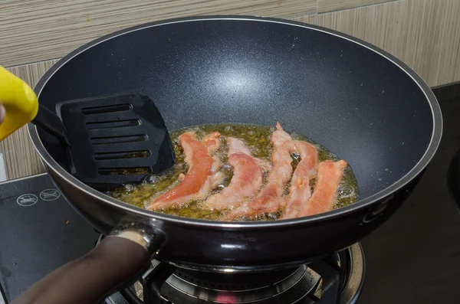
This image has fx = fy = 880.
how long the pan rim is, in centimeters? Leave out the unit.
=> 26.9
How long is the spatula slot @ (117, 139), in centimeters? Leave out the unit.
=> 4.4
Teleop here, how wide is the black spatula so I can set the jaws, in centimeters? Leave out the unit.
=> 7.5
